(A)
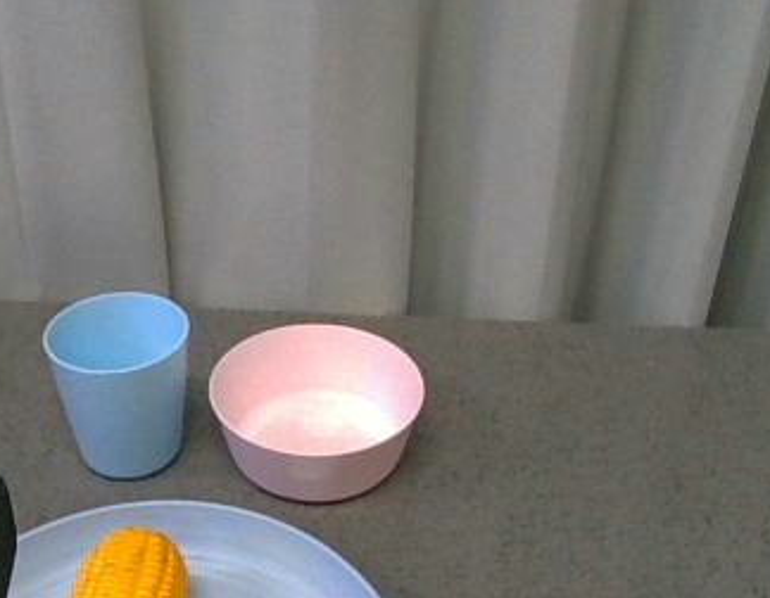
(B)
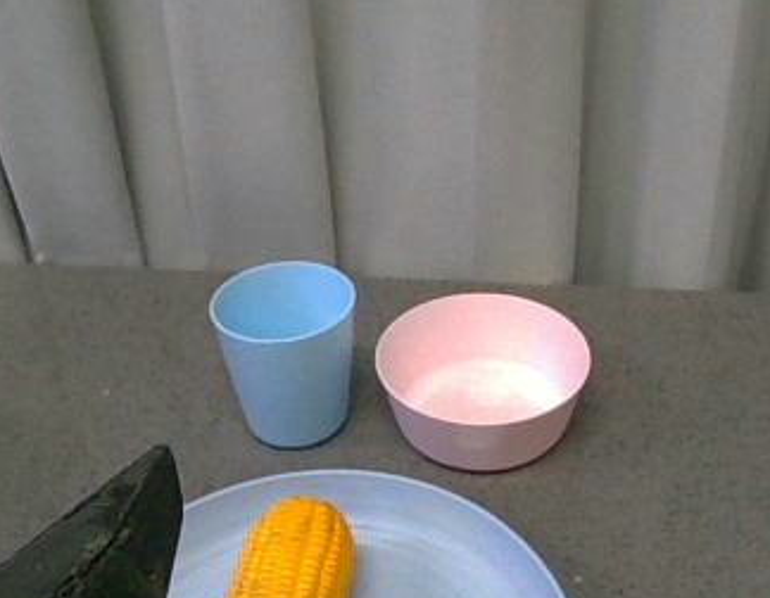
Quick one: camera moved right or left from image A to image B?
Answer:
left
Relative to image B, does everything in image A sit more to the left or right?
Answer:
left
